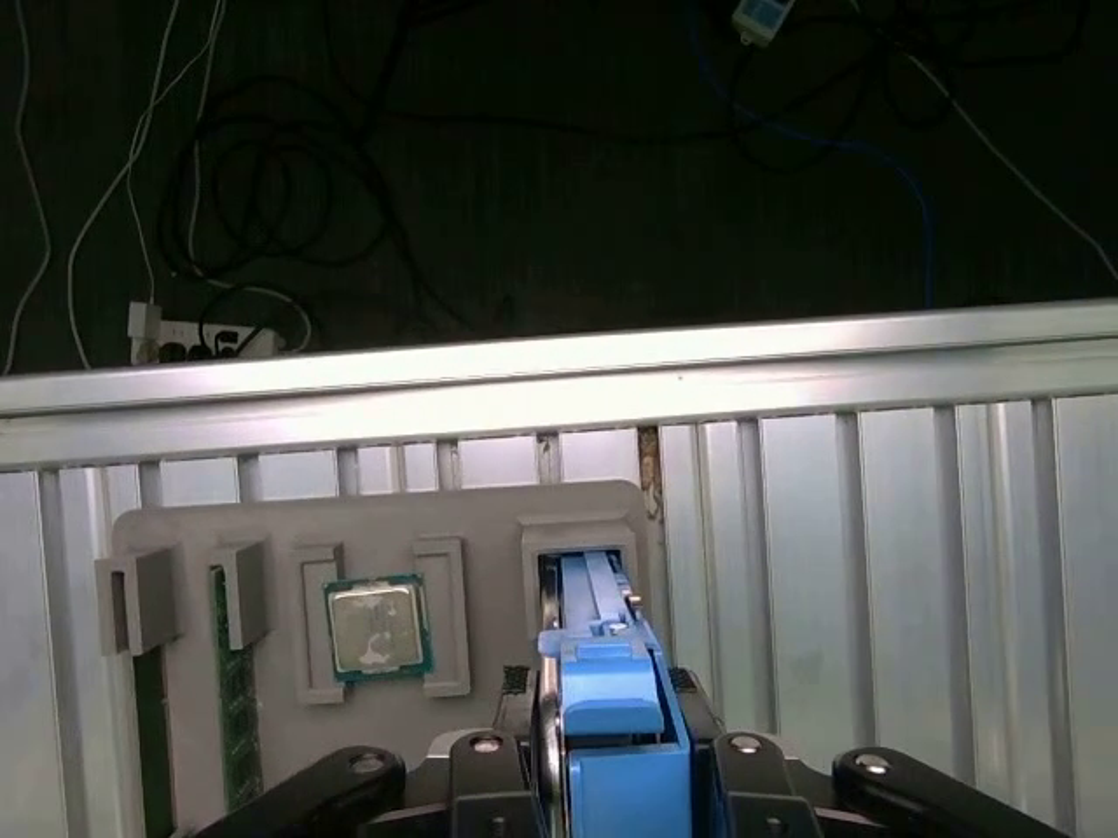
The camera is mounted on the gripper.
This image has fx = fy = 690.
**Question:** What gripper opening do I need for the processor?
**Answer:** About 1.5 inches.

**Question:** Distance of the grey moulded holder from the lens?
**Answer:** Its depth is about 10.5 inches.

**Question:** So how far is the grey moulded holder at column 404, row 514 from the slatted aluminium table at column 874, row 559?
**Answer:** About 7.4 inches.

**Question:** distance from camera to the processor?
**Answer:** I'd say 10.0 inches.

